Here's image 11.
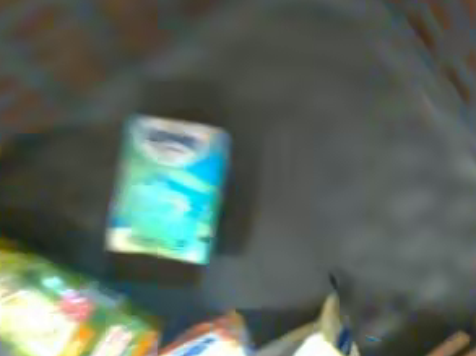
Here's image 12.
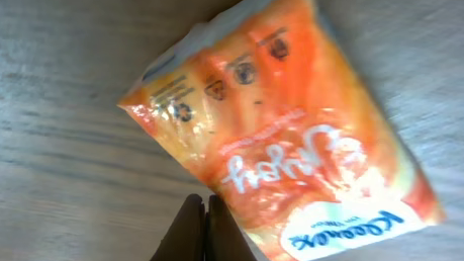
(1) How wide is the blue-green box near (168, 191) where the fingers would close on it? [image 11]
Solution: Approximately 6.7 cm.
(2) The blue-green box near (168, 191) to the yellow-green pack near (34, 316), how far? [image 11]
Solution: Approximately 10.2 cm.
